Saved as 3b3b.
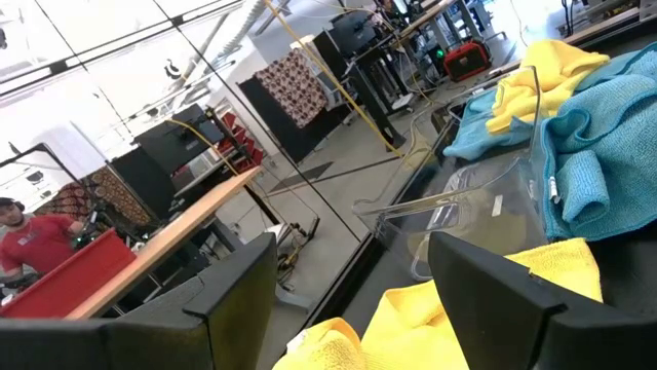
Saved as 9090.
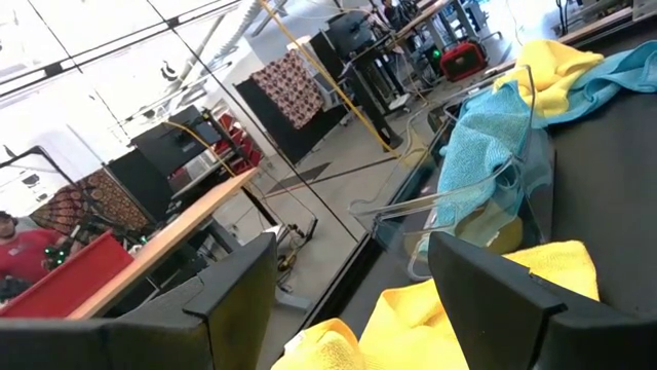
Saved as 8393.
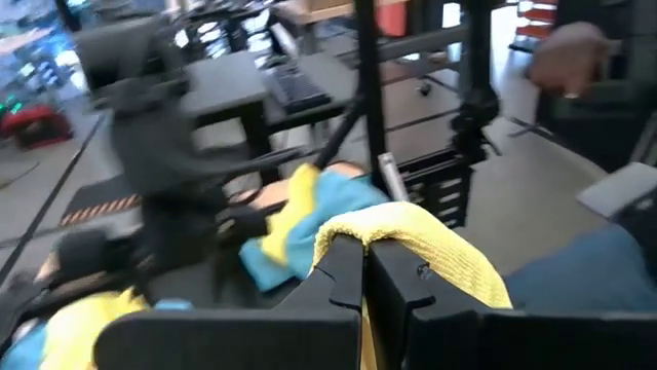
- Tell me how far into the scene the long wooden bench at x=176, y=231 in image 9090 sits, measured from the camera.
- It's roughly 1.56 m from the lens.
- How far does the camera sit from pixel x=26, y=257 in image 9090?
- Looks like 1.66 m.
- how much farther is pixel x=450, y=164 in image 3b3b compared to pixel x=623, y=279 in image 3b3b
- Pixel x=450, y=164 in image 3b3b sits 0.33 m further back.
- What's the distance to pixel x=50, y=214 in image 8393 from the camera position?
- Around 2.28 m.
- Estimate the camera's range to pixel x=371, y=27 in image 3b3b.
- Roughly 3.66 m.
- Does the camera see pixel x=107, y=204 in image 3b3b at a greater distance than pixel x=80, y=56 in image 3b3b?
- No
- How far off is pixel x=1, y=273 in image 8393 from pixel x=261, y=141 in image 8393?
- They're about 1.91 m apart.
